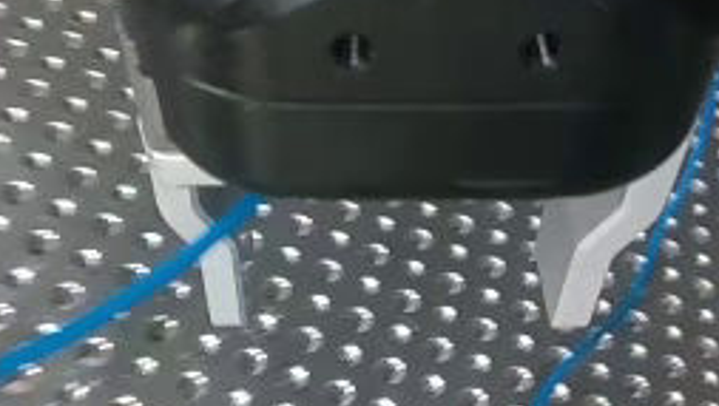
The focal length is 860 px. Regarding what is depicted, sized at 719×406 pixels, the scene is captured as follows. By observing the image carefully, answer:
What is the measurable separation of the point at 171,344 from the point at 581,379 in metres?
0.136

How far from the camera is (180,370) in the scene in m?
0.242

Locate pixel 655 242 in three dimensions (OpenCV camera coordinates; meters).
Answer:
(0.116, 0.016, 0.344)

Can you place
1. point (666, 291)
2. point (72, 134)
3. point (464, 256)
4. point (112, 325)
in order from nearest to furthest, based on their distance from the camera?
point (112, 325)
point (72, 134)
point (464, 256)
point (666, 291)

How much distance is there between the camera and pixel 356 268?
0.286 m

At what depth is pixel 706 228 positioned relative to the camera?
1.180 ft

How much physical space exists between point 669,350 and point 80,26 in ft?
0.792

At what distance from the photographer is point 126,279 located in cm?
25.5

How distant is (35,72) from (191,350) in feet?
0.385

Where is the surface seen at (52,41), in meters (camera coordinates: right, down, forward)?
(-0.108, -0.057, 0.307)

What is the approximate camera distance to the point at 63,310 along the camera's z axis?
242mm

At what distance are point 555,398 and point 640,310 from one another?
0.060m

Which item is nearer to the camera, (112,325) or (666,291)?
(112,325)

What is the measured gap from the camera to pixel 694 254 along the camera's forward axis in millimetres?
348

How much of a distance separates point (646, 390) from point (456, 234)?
0.276 feet

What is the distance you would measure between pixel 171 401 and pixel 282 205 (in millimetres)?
83

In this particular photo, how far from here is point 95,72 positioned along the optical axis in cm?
30.4

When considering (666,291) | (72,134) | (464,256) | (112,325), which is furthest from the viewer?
(666,291)

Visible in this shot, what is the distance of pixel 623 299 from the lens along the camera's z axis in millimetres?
319

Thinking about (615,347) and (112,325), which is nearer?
(112,325)

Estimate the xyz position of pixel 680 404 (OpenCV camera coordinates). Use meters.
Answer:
(0.111, 0.070, 0.299)

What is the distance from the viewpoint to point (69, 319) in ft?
0.791
